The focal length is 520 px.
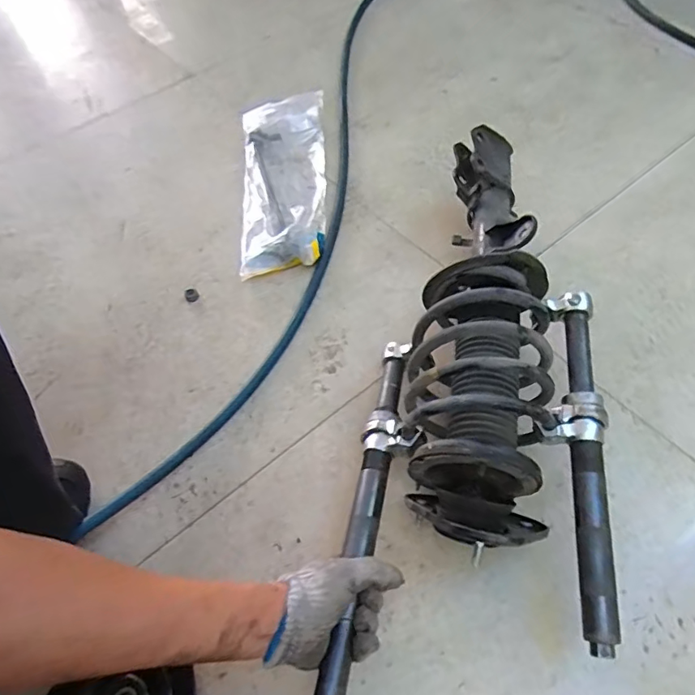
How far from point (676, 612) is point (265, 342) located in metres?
0.584

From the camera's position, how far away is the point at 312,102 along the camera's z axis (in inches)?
40.13

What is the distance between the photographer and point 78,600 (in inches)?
12.63

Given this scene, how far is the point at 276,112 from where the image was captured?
3.280ft

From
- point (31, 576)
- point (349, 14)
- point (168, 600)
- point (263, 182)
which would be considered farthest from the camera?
point (349, 14)

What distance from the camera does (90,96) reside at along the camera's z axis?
1.093 m

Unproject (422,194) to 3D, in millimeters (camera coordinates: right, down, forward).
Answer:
(128, -256, 890)

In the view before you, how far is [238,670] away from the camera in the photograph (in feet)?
1.658

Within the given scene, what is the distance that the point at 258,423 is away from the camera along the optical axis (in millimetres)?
663

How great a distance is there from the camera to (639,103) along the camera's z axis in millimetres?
1050

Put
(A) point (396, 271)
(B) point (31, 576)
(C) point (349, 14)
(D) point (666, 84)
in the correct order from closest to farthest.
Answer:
(B) point (31, 576) < (A) point (396, 271) < (D) point (666, 84) < (C) point (349, 14)

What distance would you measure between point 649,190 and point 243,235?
67.8cm

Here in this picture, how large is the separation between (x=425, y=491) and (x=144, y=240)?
0.608 meters

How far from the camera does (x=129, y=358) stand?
2.386 ft

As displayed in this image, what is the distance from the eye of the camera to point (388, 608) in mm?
526

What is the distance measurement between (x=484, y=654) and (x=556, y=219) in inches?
26.17

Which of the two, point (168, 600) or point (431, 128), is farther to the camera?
point (431, 128)

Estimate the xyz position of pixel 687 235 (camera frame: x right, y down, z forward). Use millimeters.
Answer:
(532, -173, 801)

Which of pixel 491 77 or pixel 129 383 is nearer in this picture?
pixel 129 383

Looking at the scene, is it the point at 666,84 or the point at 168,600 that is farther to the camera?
the point at 666,84

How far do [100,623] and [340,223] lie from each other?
0.682 m

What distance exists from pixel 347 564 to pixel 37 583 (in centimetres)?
24.8

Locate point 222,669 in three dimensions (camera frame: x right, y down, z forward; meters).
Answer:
(-0.126, 0.326, 0.504)
